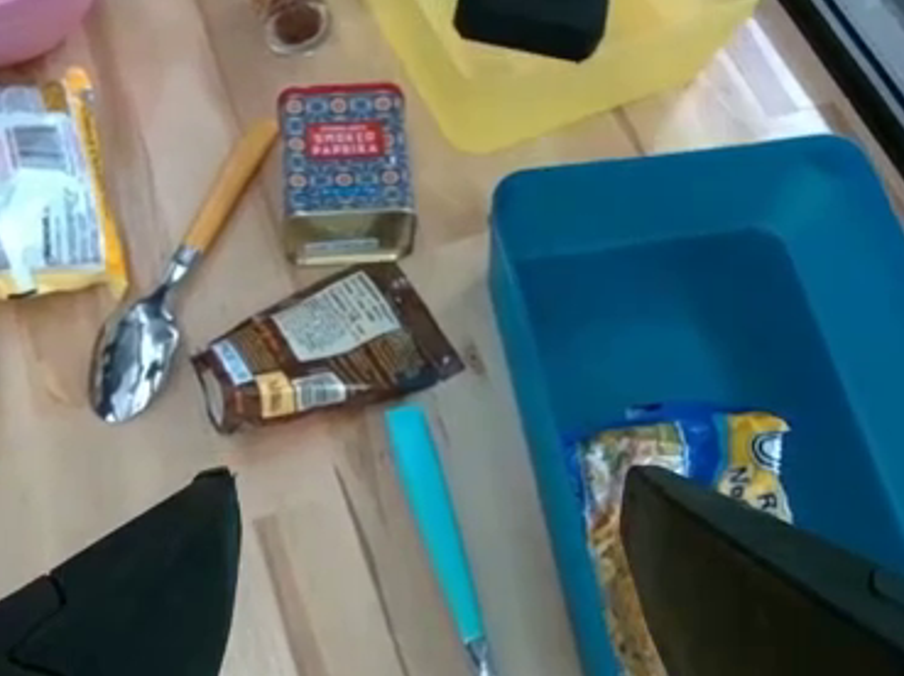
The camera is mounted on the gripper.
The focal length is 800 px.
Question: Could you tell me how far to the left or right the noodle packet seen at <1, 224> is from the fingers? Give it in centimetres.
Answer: Left 18.9 cm.

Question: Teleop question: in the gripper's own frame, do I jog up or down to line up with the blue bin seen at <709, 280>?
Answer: Down.

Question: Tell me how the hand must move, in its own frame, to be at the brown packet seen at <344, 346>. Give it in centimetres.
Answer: Left 2.6 cm / down 6.8 cm / forward 27.7 cm.

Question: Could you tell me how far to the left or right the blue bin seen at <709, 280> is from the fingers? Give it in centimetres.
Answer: Right 16.6 cm.

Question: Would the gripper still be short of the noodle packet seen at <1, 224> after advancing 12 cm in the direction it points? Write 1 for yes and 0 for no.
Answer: 1

